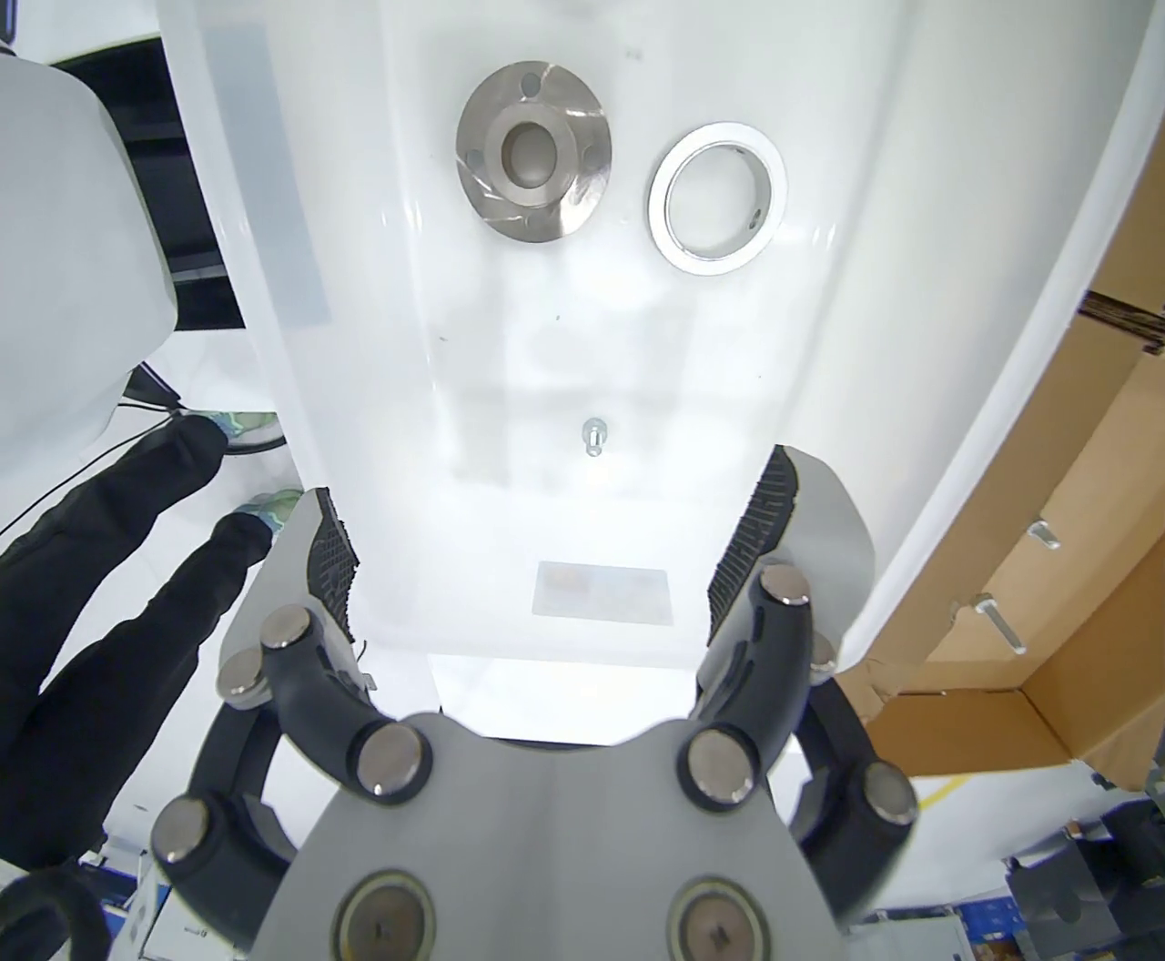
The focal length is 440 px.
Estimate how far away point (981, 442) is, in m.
0.11
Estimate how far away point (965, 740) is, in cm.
30.3
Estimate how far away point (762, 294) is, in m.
0.18
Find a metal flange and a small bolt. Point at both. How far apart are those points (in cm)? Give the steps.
Metal flange: at (534, 163), depth ≈ 14.4 cm
Small bolt: at (593, 437), depth ≈ 21.4 cm
Gap in the image plane ≈ 9.1 cm
Depth gap = 21.4 - 14.4 = 7.0 cm
Distance = √(gap in the image plane² + depth gap²) = √(9.1² + 7.0²) = 11.5 cm
